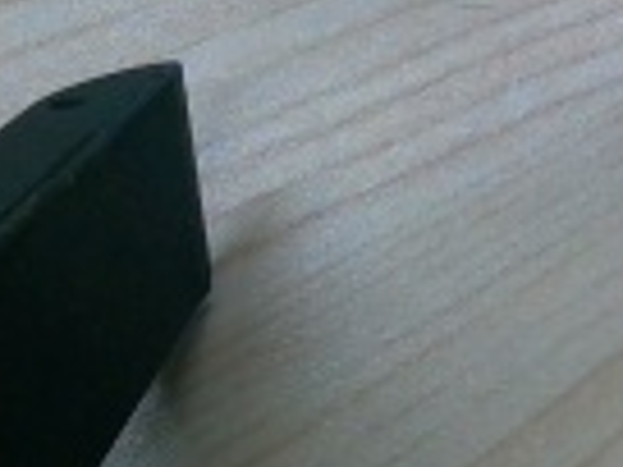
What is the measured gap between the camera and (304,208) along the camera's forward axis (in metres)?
0.129

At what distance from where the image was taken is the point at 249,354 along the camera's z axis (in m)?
0.125

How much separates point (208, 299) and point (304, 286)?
0.037ft

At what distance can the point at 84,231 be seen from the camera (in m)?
0.084

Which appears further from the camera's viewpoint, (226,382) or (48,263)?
(226,382)

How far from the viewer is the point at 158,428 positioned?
4.25 inches

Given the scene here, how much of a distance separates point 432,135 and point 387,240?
15 millimetres

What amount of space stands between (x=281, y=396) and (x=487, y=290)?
0.087 feet

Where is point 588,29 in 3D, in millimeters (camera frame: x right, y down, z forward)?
(36, -27, 127)

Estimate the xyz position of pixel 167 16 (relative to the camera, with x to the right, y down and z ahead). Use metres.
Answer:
(-0.019, -0.030, 0.143)

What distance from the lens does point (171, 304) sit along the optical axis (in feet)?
0.320

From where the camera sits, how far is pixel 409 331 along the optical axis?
121mm

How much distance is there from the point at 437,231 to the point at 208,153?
0.105 ft

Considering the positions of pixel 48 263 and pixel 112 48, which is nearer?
pixel 48 263

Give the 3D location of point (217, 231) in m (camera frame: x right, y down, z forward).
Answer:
(-0.011, -0.001, 0.131)

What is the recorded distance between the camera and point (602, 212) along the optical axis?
120 mm

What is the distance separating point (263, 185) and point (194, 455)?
35 mm

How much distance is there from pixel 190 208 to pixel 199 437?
0.089ft

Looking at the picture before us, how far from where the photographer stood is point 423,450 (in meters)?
0.117

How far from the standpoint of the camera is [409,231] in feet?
0.410
